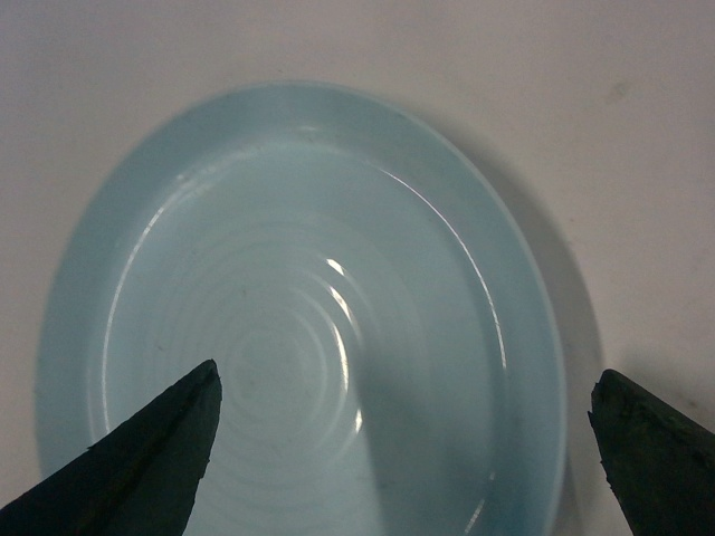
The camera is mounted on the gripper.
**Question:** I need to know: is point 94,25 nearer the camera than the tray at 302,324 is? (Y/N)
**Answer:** N.

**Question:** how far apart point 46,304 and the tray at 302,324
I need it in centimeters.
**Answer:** Around 12.3 cm.

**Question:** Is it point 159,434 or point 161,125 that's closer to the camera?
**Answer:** Point 159,434.

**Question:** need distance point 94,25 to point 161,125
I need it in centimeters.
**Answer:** Around 8.6 cm.

